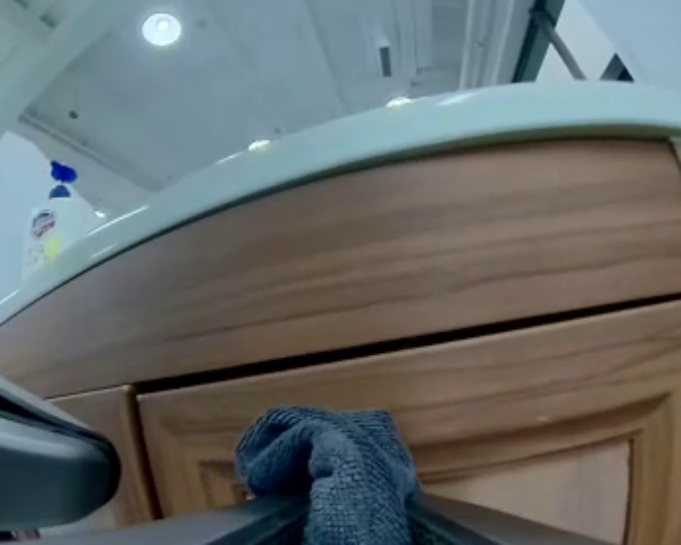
**Question:** How far away from the viewer does the spot at <235, 354> sit? A rough figure will do.
**Answer:** 12 cm

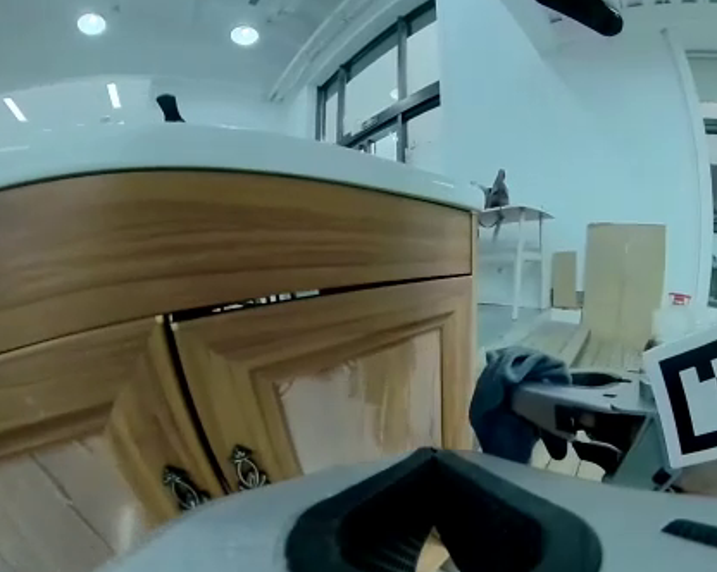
**Question:** How far away from the viewer does the spot at <659, 350> sit? A rough figure will do.
**Answer:** 7 cm

